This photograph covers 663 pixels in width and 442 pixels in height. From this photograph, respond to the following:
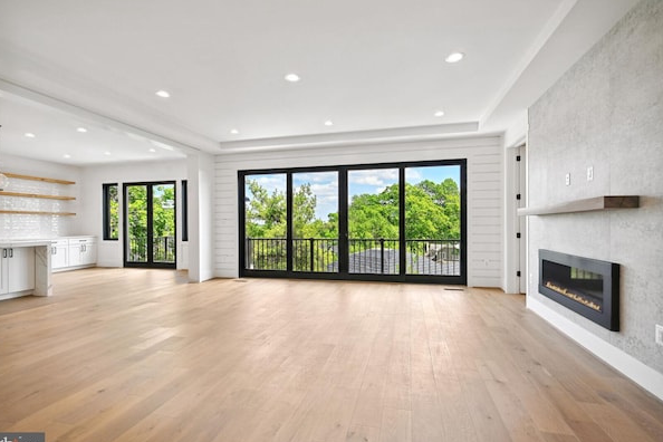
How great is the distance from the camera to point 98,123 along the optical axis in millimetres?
4768

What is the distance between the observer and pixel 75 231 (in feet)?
30.4

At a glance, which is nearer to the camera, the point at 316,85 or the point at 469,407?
the point at 469,407

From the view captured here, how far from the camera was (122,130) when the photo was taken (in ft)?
16.9

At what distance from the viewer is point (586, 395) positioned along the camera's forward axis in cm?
235

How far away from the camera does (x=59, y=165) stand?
29.2 ft

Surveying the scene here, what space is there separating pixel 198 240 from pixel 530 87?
20.1 feet

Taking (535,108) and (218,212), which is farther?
(218,212)

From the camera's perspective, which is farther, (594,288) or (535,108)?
(535,108)

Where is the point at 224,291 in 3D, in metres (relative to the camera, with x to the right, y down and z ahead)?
(-1.83, 1.21, 5.86)

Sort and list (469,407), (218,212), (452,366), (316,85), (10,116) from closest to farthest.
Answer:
(469,407)
(452,366)
(316,85)
(10,116)
(218,212)

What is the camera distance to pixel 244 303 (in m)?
5.02

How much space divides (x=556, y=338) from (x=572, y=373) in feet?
2.93

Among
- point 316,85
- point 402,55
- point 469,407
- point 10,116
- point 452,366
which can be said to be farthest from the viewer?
point 10,116

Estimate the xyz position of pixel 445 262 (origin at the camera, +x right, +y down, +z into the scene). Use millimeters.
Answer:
(2119, 776, 6455)

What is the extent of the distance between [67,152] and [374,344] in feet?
26.2

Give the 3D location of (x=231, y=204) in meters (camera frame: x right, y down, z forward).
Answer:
(-2.17, -0.35, 7.44)

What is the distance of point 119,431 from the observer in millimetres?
1880

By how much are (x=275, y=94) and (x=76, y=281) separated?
5815 mm

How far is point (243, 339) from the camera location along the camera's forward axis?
340 cm

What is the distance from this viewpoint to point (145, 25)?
2.76 metres

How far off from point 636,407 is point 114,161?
10.2 m

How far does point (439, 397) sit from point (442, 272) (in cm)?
437
